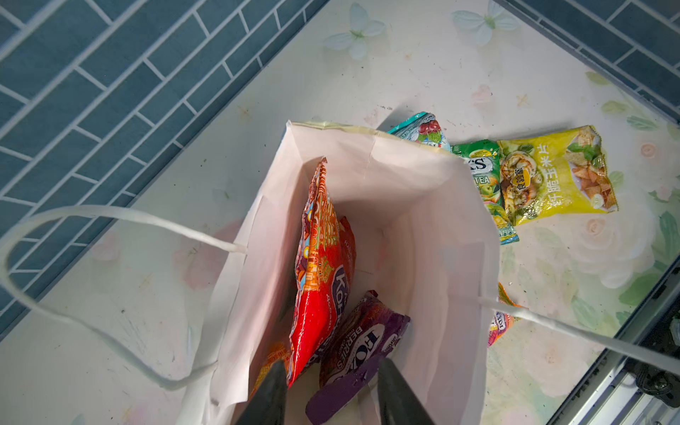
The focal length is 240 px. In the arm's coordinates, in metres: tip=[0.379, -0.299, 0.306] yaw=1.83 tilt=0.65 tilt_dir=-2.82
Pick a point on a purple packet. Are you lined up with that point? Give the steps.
Purple packet: at (369, 334)
Where the gripper would land if lowered vertically: (339, 308)
Offset right in the image ≈ 0.033 m
Offset up in the image ≈ -0.029 m
Image right, in the arm's axes = (cos(yaw), sin(yaw)) = (cos(1.83), sin(1.83)) = (-0.256, 0.967)
Image up, in the arm's axes = (-sin(yaw), cos(yaw)) = (-0.967, -0.256)
Move = offset right × image right + offset up × image up = 0.033 × (-0.256, 0.967) + (-0.029) × (-0.967, -0.256) = (0.020, 0.039) m
Target = tip + move = (0.379, -0.299) + (0.020, 0.039) = (0.399, -0.260) m
Distance to move = √(0.020² + 0.039²) = 0.044 m
Lined up (within 0.02 m)? 0.044 ≥ 0.02, so no
